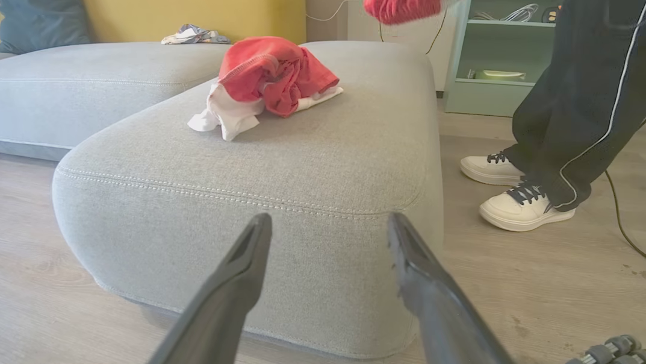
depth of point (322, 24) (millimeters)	1378
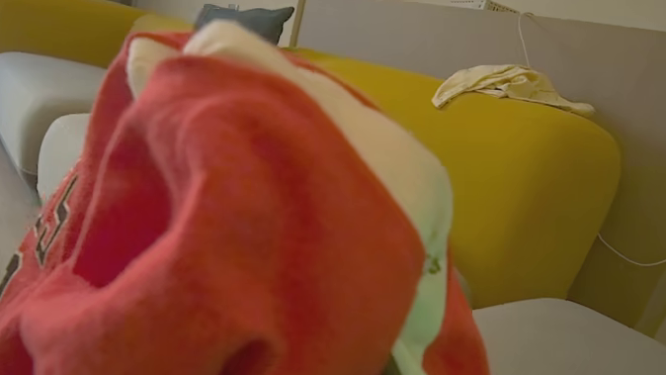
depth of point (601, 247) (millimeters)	1063
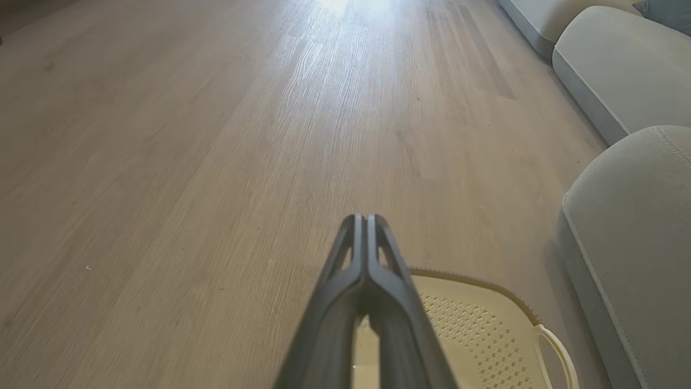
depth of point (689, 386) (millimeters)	385
